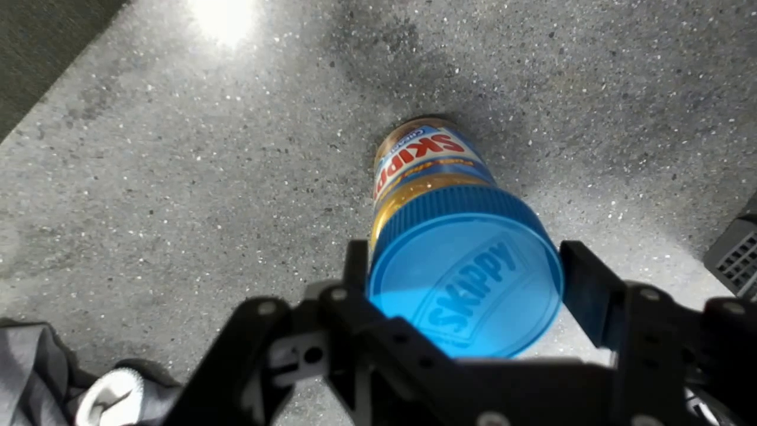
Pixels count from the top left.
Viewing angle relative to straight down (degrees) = 27
